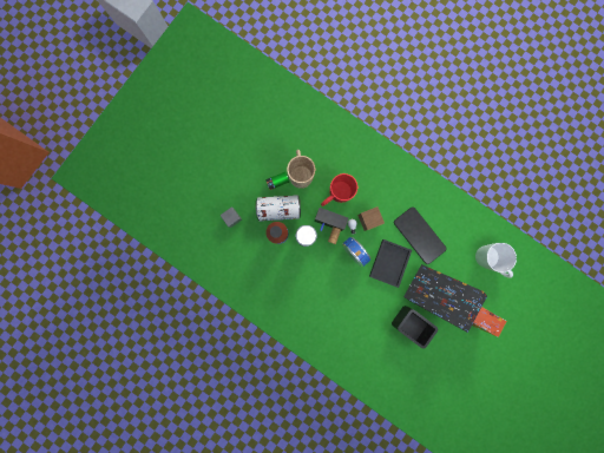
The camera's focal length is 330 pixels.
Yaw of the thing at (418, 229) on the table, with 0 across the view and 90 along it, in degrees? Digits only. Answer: 52
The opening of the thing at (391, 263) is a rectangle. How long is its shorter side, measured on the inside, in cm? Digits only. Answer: 7.5
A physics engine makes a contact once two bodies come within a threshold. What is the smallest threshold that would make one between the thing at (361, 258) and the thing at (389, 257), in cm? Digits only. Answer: 2.6
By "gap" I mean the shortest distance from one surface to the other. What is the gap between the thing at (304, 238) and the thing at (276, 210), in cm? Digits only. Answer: 2.8
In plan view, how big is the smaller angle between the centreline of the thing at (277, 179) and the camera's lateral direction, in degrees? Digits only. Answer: 23
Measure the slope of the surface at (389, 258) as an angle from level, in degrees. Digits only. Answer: 0
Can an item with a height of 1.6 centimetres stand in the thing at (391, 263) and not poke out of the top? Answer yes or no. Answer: No
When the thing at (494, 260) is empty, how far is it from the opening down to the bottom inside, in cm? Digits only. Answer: 6.8
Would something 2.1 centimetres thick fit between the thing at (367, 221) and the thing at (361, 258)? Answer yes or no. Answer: Yes
